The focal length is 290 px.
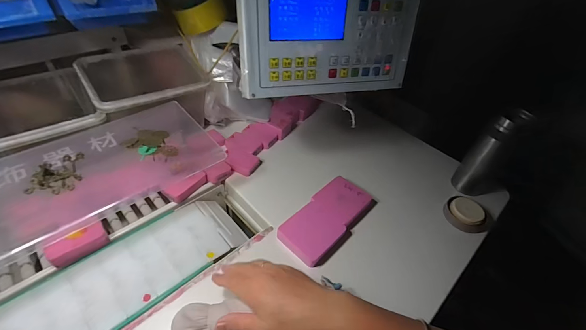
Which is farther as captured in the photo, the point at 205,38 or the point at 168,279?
the point at 205,38

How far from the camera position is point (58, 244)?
404mm

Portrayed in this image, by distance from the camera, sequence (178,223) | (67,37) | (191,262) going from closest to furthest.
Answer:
(191,262), (178,223), (67,37)

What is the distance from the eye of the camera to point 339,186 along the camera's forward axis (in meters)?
0.530

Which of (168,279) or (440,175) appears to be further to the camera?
(440,175)

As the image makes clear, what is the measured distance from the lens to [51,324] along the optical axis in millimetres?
347

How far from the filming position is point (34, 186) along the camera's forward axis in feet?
1.179

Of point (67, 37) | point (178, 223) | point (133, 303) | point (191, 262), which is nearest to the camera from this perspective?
point (133, 303)

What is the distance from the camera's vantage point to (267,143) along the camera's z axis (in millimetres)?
619

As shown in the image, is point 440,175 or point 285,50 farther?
point 440,175

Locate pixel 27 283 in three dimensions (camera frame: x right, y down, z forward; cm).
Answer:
(-35.4, 15.9, 38.3)

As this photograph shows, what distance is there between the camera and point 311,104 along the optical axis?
0.735m

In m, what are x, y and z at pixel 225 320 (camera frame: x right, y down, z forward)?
(-0.074, 0.170, 0.313)

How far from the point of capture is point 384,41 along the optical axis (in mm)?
414

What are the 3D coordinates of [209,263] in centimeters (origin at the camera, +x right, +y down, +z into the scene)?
(-12.3, 14.4, 42.1)

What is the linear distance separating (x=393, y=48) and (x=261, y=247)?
364 mm

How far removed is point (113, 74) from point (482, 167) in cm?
77.4

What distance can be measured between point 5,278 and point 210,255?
270mm

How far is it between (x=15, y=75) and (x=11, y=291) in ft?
1.210

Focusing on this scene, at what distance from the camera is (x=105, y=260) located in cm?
40.7

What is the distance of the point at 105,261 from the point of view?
40.5 centimetres

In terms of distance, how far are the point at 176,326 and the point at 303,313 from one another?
14.9 centimetres

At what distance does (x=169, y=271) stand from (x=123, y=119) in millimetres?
262
